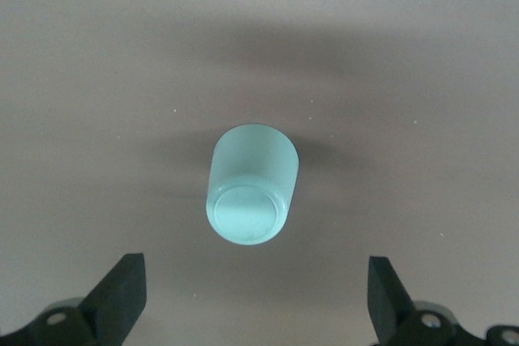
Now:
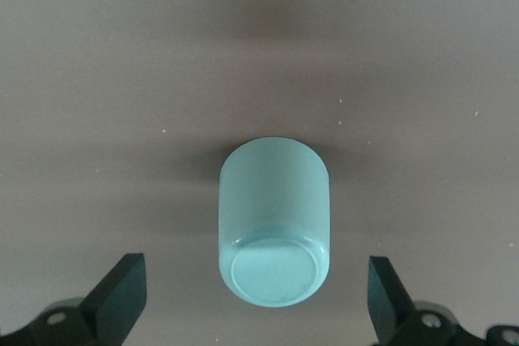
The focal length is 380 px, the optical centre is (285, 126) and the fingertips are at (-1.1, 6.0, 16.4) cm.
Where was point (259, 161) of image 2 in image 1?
[246, 138]
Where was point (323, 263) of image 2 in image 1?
[283, 211]
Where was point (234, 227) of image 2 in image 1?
[219, 178]
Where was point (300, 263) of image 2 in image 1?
[265, 209]
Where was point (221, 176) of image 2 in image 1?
[216, 146]
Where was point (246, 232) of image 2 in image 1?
[227, 182]
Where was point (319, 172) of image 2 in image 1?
[291, 150]
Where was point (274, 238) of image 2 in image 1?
[248, 188]
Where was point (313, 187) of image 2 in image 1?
[285, 160]
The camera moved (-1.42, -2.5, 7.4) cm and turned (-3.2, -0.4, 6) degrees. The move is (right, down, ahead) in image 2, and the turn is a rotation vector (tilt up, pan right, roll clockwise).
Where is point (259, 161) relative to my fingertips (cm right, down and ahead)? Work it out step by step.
In image 1: (246, 138)
Lens distortion: small
Corrected for the turn = (246, 138) rotated by (3.2, 0.4, -6) degrees = (249, 121)
Disparity in y = 121 - 161 = -40 px
Pixels from centre = 121 - 126 = -5 px
Depth = (focal length * move down - pixels from centre * move ahead) / disparity = (380 * (-2.5) - (-5) * 7.4) / (-40) = (-950 - (-37)) / (-40) = -913 / (-40) = 22.8 cm
Right of the camera = (x - centre x) * depth / focal length = (259 - 285) * 22.8 / 380 = -1.6 cm
Down from the camera = (y - centre y) * depth / focal length = (161 - 126) * 22.8 / 380 = 2.1 cm
From the fingertips = (right, down, depth) - fingertips = (-1.6, 2.1, 22.8) - (-1.1, 6.0, 16.4) = (-0.5, -3.9, 6.4) cm
Would the fingertips close on that exact spot? no
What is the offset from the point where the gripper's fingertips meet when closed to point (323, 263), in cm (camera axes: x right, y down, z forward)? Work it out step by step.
In image 1: (283, 211)
Lens distortion: small
Corrected for the turn = (283, 211) rotated by (3.2, 0.4, -6) degrees = (293, 189)
Disparity in y = 189 - 263 = -74 px
Pixels from centre = 189 - 126 = 63 px
Depth = (focal length * move down - pixels from centre * move ahead) / disparity = (380 * (-2.5) - 63 * 7.4) / (-74) = (-950 - 466.2) / (-74) = -1416.2 / (-74) = 19.1 cm
Right of the camera = (x - centre x) * depth / focal length = (323 - 285) * 19.1 / 380 = 1.9 cm
Down from the camera = (y - centre y) * depth / focal length = (263 - 126) * 19.1 / 380 = 6.9 cm
From the fingertips = (right, down, depth) - fingertips = (1.9, 6.9, 19.1) - (-1.1, 6.0, 16.4) = (3.0, 0.9, 2.7) cm
Would the fingertips close on that exact spot? no
